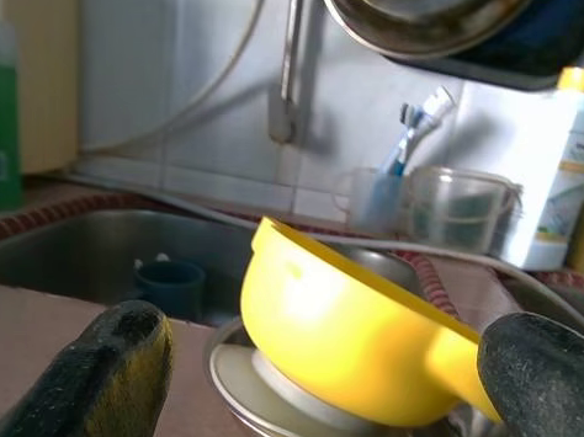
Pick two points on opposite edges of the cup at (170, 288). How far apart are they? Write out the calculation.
Physical span ≈ 7.6 cm
Edge pixels: (135, 283), (202, 293)
Span in the image = √((202 − 135)² + (293 − 283)²) = 68 px
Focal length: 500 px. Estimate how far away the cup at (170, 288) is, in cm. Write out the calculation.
Distance = focal length × physical span / span in the image = 500 × 7.6 / 68 = 55.9 cm
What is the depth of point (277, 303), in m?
0.184
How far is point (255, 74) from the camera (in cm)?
65.7
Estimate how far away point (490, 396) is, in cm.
10.1
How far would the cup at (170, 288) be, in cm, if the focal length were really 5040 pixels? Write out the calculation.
Distance = focal length × physical span / span in the image = 5040 × 7.6 / 68 = 563.3 cm
